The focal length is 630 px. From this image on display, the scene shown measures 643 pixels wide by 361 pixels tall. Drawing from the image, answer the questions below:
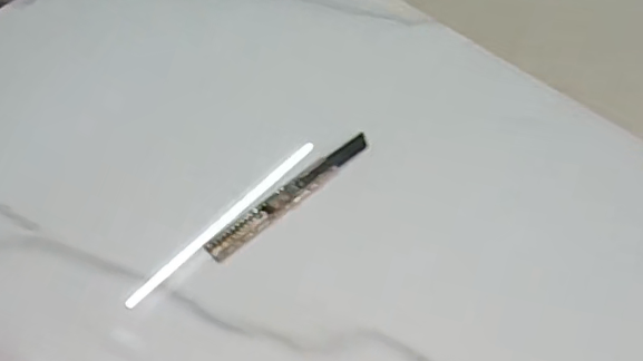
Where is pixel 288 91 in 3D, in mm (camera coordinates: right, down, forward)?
(-35, -92, 661)

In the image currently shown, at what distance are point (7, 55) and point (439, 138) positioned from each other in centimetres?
44.6

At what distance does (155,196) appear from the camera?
603 mm

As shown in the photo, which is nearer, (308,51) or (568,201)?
(568,201)

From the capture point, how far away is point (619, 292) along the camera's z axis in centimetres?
56.0

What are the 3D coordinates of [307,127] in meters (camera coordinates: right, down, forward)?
(-0.015, -0.055, 0.657)

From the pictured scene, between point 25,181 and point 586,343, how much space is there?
52.7 cm

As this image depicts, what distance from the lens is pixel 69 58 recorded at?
2.074 ft

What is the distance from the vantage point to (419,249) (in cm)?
64.6

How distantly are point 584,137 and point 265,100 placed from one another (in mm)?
310

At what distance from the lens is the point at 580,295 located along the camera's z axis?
22.76 inches

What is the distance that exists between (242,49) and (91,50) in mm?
154

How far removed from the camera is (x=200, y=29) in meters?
0.664

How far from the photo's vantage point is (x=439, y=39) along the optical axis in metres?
0.668

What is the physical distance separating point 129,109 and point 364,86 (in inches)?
9.50

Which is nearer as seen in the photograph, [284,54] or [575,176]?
[575,176]

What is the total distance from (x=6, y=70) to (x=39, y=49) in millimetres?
39

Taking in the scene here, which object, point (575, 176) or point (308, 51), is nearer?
point (575, 176)

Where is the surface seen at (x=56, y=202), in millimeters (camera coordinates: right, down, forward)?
(-248, 20, 577)

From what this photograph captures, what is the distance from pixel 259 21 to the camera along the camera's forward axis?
26.42 inches

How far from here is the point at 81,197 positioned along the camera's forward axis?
1.923ft
